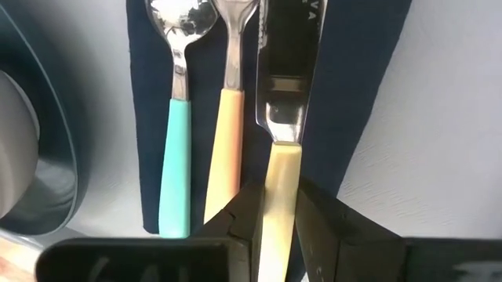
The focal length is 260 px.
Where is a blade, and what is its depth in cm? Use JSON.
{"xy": [289, 70], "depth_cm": 9.6}
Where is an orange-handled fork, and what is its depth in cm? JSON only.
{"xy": [223, 149], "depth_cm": 12.2}
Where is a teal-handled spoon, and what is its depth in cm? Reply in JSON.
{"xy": [176, 149], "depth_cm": 13.9}
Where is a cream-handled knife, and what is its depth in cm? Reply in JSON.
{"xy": [284, 117], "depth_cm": 10.1}
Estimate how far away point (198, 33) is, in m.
0.11
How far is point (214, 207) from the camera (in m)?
0.14
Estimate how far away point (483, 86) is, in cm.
9.5
